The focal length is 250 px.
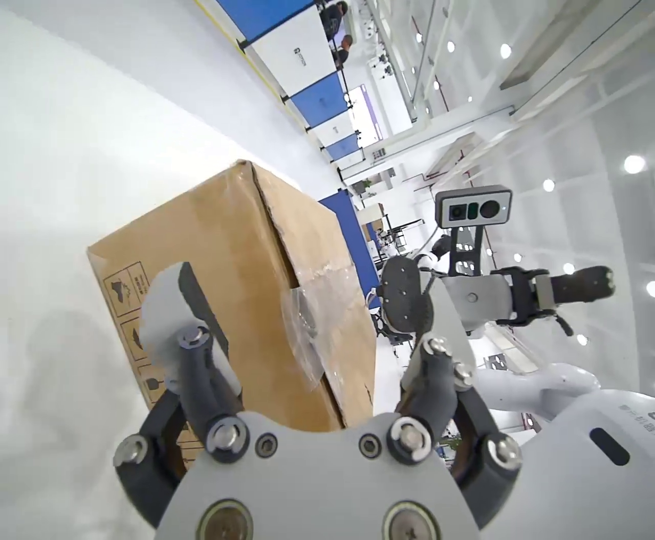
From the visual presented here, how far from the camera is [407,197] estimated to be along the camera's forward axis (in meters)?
7.385

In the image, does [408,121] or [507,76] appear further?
[408,121]

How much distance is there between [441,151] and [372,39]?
3352 mm

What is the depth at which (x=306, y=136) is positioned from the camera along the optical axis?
5126 millimetres

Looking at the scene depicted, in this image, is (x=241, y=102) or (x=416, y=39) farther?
(x=416, y=39)

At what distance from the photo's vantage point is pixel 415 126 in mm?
5836

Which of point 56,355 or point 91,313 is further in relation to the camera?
point 91,313

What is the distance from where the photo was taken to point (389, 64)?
6.078 m

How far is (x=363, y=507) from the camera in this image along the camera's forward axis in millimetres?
47

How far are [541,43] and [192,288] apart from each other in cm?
558.5

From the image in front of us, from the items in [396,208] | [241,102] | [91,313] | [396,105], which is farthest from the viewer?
[396,208]

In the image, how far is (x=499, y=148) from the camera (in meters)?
5.219

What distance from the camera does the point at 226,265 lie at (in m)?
0.159

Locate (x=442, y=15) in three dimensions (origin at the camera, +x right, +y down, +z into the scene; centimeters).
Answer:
(240.2, -499.9, 426.9)

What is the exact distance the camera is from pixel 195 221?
0.161 m

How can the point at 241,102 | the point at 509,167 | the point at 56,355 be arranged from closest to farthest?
1. the point at 56,355
2. the point at 241,102
3. the point at 509,167

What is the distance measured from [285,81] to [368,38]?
3.616 m

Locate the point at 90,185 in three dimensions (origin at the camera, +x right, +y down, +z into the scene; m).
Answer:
(-0.203, -0.081, 0.207)

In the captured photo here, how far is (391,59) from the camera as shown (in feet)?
19.444

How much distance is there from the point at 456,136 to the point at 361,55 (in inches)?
127.14

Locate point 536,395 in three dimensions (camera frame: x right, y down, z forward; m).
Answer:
(0.447, 0.246, 0.471)

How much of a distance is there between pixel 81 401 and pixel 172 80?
1.997 metres

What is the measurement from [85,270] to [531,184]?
6543mm
